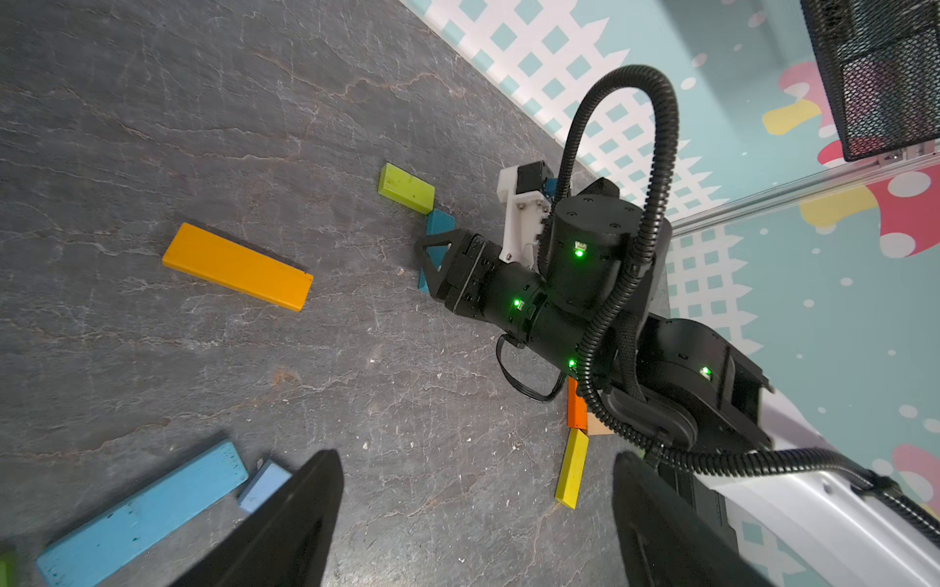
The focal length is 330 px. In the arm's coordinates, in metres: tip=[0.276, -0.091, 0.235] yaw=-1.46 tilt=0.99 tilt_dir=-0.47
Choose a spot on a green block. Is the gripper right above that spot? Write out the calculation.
Green block: at (403, 188)
Going straight down, the gripper lands at: (290, 423)
Gap right in the picture: about 0.071 m
Gap up in the picture: about 0.217 m
Picture right, in the arm's axes = (cos(yaw), sin(yaw)) = (cos(-1.46), sin(-1.46)) = (0.111, -0.994)
Picture up, in the arm's axes = (-sin(yaw), cos(yaw)) = (0.994, 0.111)
Move = gap right * picture right + gap up * picture up = 0.071 * (0.111, -0.994) + 0.217 * (0.994, 0.111) = (0.224, -0.046) m
Target = tip + move = (0.276, -0.091) + (0.224, -0.046) = (0.500, -0.137) m
Length of the move = sqrt(0.224^2 + (-0.046)^2) = 0.229 m
Lined up (within 0.02 m)? 0.229 >= 0.02, so no
